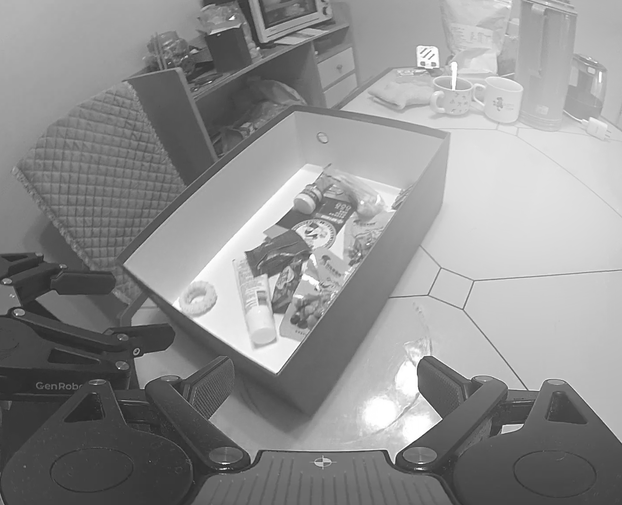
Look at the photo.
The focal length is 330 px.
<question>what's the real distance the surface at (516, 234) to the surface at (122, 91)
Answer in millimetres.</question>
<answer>About 1015 millimetres.</answer>
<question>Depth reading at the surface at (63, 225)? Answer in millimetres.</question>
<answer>715 millimetres from the camera.</answer>
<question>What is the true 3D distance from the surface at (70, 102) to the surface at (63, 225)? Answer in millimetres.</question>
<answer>Close to 442 millimetres.</answer>
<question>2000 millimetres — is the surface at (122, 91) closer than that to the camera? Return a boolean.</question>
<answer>true</answer>
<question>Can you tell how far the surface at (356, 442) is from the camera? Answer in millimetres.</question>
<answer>Approximately 268 millimetres.</answer>
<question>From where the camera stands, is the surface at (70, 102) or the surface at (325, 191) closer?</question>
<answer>Closer: the surface at (325, 191)</answer>
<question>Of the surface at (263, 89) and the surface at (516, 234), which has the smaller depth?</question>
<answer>The surface at (516, 234) is in front.</answer>
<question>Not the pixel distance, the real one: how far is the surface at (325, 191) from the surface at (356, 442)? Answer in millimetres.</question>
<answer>My estimate is 348 millimetres.</answer>
